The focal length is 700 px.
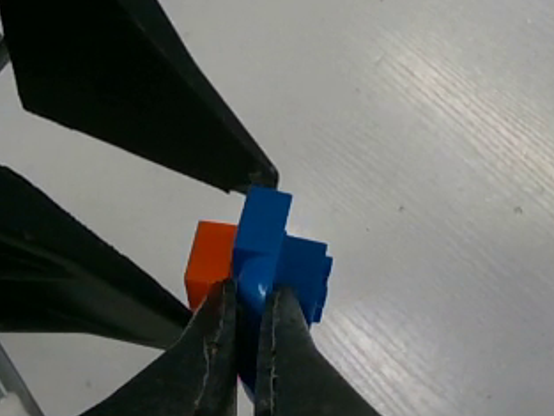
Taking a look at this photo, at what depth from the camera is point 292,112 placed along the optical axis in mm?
437

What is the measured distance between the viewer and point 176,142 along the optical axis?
0.605 ft

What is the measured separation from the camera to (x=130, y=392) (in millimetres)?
87

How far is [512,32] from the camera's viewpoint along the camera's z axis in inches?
14.84

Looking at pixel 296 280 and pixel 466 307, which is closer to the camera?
pixel 296 280

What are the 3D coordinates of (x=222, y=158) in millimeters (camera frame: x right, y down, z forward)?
(-14, -13, 183)

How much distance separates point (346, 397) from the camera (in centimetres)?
8.5

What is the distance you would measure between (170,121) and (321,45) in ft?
0.899

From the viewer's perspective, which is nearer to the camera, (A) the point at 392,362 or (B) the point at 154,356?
(A) the point at 392,362

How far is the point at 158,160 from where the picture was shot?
0.635ft

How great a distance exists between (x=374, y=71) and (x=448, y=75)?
0.148 feet

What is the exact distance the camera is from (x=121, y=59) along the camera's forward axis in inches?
6.60

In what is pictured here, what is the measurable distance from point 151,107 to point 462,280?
24.0 cm

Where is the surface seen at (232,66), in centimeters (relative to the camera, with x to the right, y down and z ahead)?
(-3.0, -9.5, 46.6)

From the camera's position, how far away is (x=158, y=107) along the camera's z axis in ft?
0.577

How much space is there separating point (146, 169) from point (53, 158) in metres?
0.092

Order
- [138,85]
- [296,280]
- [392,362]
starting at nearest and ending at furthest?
1. [296,280]
2. [138,85]
3. [392,362]

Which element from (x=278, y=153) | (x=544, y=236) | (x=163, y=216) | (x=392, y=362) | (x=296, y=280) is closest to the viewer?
(x=296, y=280)

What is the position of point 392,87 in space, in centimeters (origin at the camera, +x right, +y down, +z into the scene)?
(6.7, -7.0, 40.7)

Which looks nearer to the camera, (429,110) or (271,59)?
(429,110)

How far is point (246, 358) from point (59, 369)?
0.436 m

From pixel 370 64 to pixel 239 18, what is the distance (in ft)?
0.346

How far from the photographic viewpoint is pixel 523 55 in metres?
0.372
